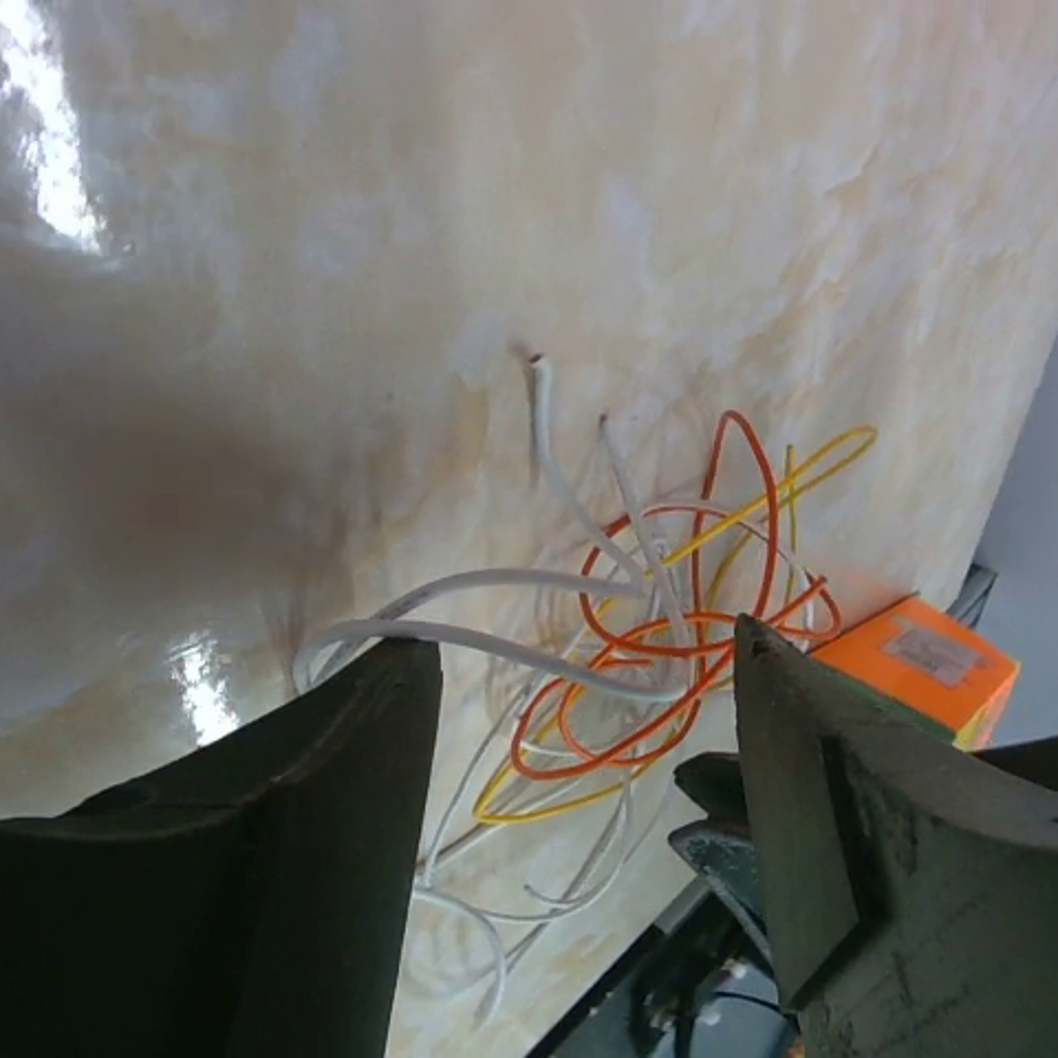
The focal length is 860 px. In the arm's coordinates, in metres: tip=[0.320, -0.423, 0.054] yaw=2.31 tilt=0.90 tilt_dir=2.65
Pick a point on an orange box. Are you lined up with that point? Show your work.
Orange box: at (931, 662)
Where the gripper would land if it went straight down: (446, 562)
Offset right in the image ≈ 0.240 m
Offset up in the image ≈ -0.179 m
Image right, in the arm's axes = (cos(yaw), sin(yaw)) = (cos(2.31), sin(2.31)) = (-0.674, 0.739)
Image up, in the arm's axes = (-sin(yaw), cos(yaw)) = (-0.739, -0.674)
Move = offset right × image right + offset up × image up = 0.240 × (-0.674, 0.739) + (-0.179) × (-0.739, -0.674) = (-0.029, 0.298) m
Target = tip + move = (0.320, -0.423) + (-0.029, 0.298) = (0.291, -0.125) m
Distance to move = √((-0.029)² + 0.298²) = 0.299 m
Lined up (within 0.02 m)? 0.299 ≥ 0.02, so no
